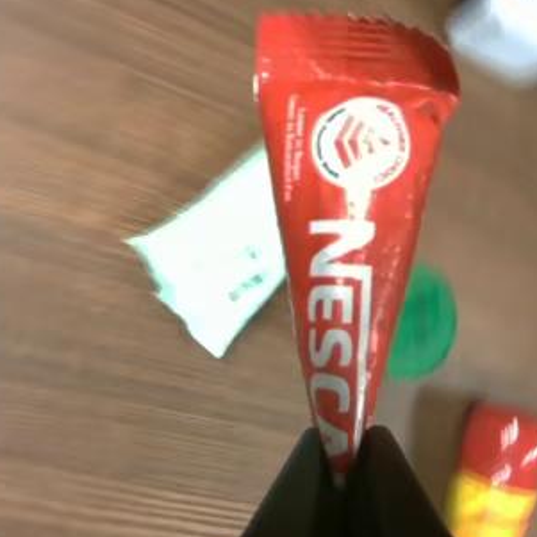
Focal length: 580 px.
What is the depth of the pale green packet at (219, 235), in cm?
33.4
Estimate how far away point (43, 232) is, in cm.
31.5
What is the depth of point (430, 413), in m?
0.43
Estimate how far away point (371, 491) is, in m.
0.07
